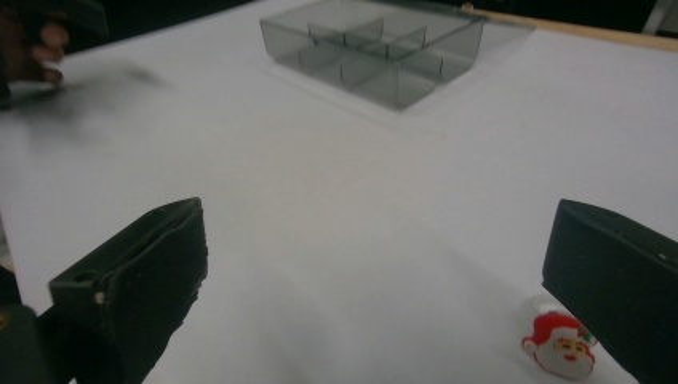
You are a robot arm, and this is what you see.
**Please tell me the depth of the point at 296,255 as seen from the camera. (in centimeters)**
18.6 centimeters.

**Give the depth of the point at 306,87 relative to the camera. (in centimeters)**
33.2 centimeters.

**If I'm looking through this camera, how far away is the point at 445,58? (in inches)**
11.5 inches.

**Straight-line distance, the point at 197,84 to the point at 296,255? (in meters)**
0.257 meters.

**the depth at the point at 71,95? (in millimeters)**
362 millimeters.

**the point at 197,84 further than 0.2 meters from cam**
Yes.

